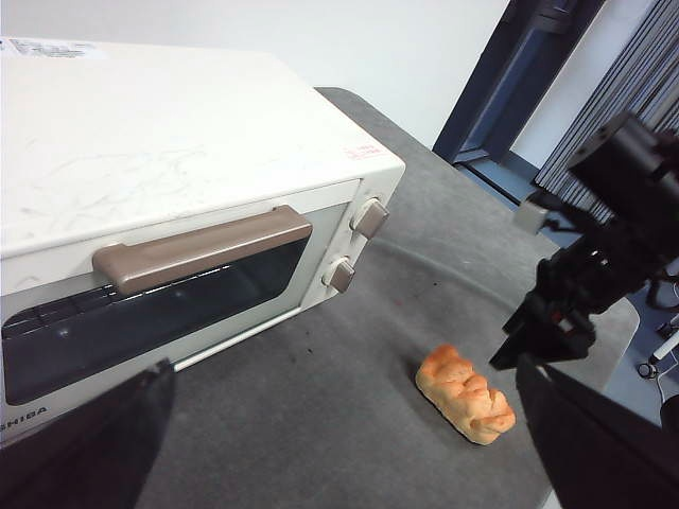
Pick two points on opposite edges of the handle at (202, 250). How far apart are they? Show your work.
True size: about 13.2 cm
Edges: (104, 273), (311, 225)
Size in pixels = sqrt((311 - 104)^2 + (273 - 225)^2) = 212 px
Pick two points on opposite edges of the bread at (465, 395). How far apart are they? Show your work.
True size: about 5.7 cm
Edges: (444, 417), (484, 377)
Size in pixels = sqrt((484 - 444)^2 + (417 - 377)^2) = 57 px
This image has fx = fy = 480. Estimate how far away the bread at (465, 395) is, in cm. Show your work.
Depth = focal length * true size / size in pixels = 480 * 5.7 / 57 = 48.0 cm
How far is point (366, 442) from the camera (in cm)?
44.4
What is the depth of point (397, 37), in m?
1.118
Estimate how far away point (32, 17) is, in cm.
55.4
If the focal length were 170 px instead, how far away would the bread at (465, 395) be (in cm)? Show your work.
Depth = focal length * true size / size in pixels = 170 * 5.7 / 57 = 17.0 cm
